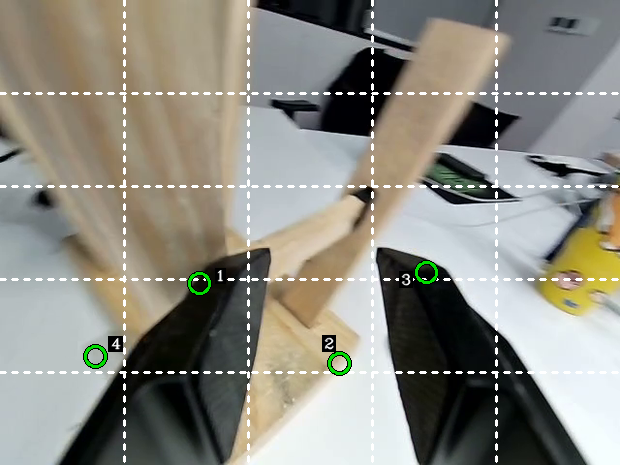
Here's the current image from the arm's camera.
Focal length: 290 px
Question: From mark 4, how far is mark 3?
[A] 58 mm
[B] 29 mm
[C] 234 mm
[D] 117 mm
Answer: [C] 234 mm

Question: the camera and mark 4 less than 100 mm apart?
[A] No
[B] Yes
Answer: [A] No

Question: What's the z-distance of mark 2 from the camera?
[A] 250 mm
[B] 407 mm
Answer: [A] 250 mm

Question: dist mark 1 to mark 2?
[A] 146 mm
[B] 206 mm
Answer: [B] 206 mm

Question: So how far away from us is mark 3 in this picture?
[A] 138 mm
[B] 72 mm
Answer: [B] 72 mm

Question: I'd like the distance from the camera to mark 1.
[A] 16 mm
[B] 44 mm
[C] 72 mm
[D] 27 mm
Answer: [C] 72 mm

